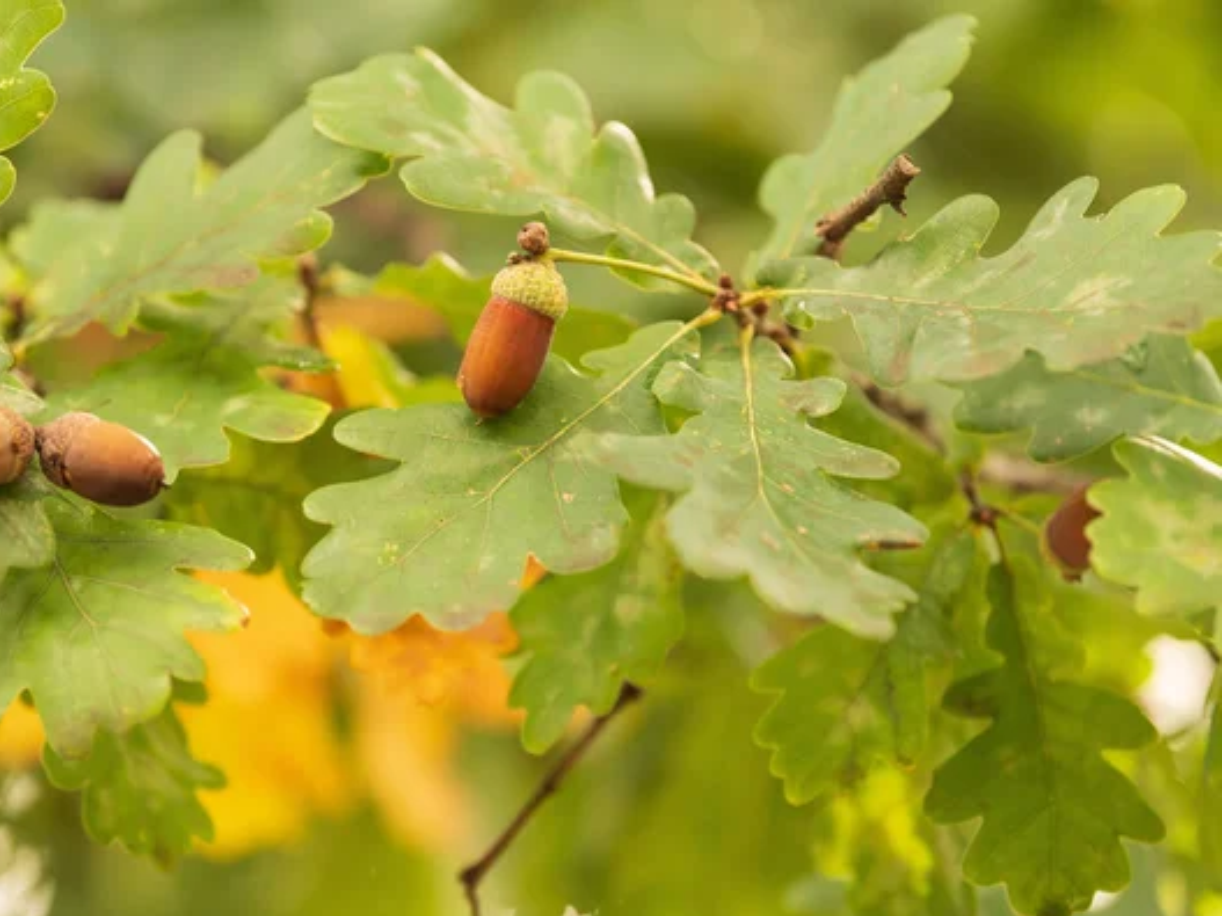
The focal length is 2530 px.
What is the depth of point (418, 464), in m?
0.389
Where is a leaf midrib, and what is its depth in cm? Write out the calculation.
Pixel: (548, 444)
Edge pixels: (379, 571), (699, 318)
Span in pixels = sqrt((699 - 379)^2 + (571 - 318)^2) = 408 px
True span: about 6.3 cm
Distance from the camera = focal length * true span / span in pixels = 2530 * 6.3 / 408 = 39.1 cm
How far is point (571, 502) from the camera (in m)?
0.381
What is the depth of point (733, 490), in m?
0.365
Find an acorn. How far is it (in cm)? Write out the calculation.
Pixel: (513, 337)
Edge pixels: (481, 416), (546, 258)
Span in pixels = sqrt((546 - 481)^2 + (416 - 258)^2) = 171 px
True span: about 2.6 cm
Distance from the camera = focal length * true span / span in pixels = 2530 * 2.6 / 171 = 38.5 cm
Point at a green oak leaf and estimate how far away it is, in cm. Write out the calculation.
Pixel: (513, 156)
Edge pixels: (318, 82), (717, 267)
Span in pixels = sqrt((717 - 318)^2 + (267 - 82)^2) = 440 px
True span: about 7.5 cm
Distance from the camera = focal length * true span / span in pixels = 2530 * 7.5 / 440 = 43.1 cm
